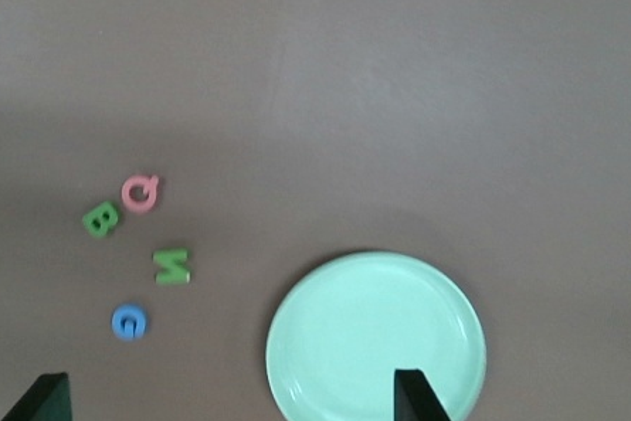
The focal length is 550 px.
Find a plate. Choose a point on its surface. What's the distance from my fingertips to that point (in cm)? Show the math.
Where the fingertips would meet: pixel (232, 380), depth ~ 16.4 cm
Plate: pixel (370, 313), depth ~ 51.4 cm
Ahead = object depth - fingertip depth = 51.4 - 16.4 = 35.0 cm
Right of the fingertips ~ 10.7 cm
Down from the fingertips ~ 6.5 cm
Total distance = sqrt(ahead**2 + right**2 + down**2) = sqrt(35.0**2 + 10.7**2 + 6.5**2) = 37.2 cm
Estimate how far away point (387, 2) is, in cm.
48.2
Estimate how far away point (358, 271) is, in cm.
50.8
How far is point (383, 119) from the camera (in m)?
0.495
